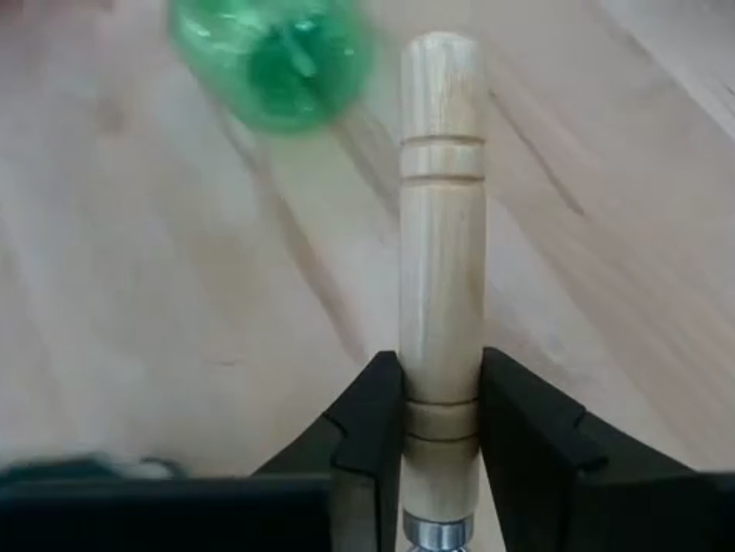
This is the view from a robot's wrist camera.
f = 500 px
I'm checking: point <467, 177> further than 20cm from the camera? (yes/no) no
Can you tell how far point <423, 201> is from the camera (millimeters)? approximately 88mm
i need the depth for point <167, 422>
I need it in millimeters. approximately 234mm
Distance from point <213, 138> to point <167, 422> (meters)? approximately 0.145m
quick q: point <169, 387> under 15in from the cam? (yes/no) yes
